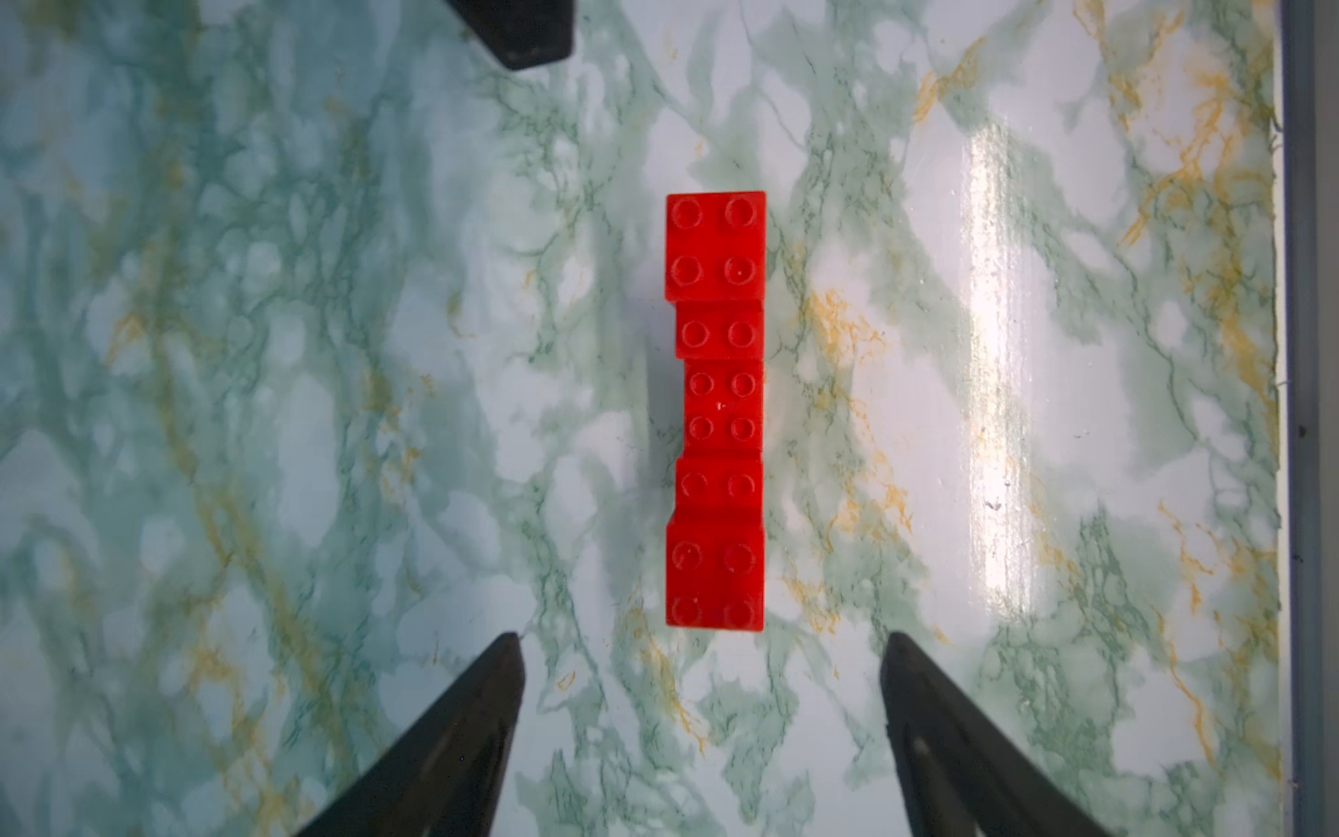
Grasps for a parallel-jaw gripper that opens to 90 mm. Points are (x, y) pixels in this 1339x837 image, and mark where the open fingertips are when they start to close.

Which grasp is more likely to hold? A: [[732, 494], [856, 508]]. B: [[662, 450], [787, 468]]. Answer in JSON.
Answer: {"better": "B", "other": "finger_hits_object"}

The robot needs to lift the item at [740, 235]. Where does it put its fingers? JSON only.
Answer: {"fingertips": [[663, 406], [789, 407]]}

